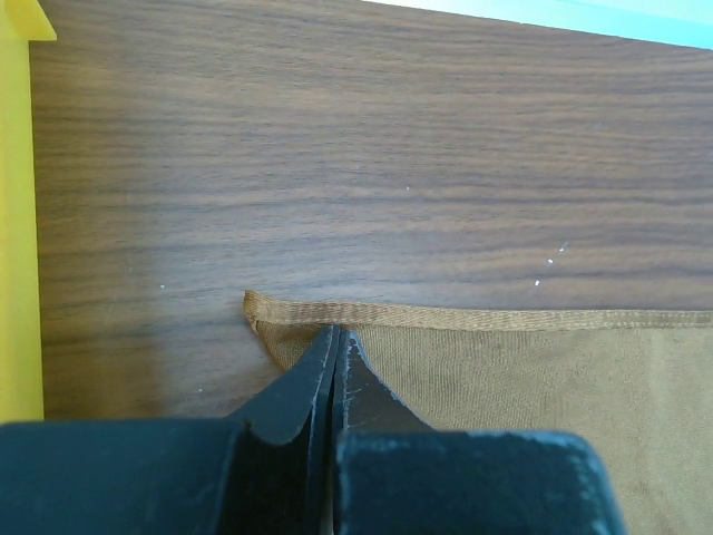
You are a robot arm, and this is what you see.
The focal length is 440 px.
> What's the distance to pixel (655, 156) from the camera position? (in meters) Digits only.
0.221
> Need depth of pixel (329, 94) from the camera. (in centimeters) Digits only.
17.7
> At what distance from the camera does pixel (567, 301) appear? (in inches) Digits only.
7.3
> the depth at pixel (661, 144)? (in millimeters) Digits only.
224
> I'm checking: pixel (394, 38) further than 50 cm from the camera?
No.
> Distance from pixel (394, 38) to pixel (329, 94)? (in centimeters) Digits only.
4.5
